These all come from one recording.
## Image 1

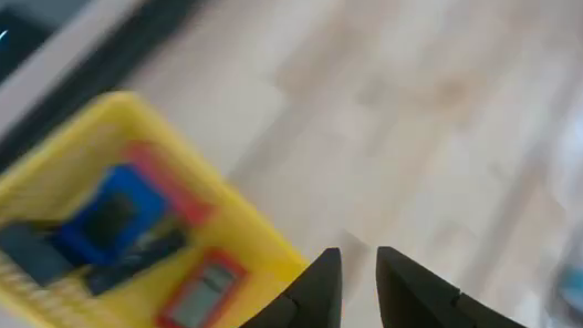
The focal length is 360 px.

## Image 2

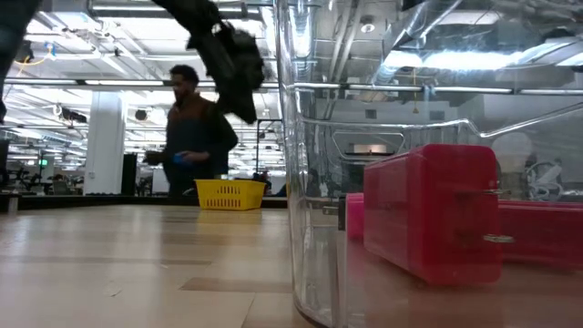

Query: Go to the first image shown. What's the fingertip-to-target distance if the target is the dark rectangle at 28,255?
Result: 0.160m, roughly.
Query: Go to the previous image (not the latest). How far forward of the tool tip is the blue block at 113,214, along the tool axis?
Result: The blue block at 113,214 is 0.085m ahead.
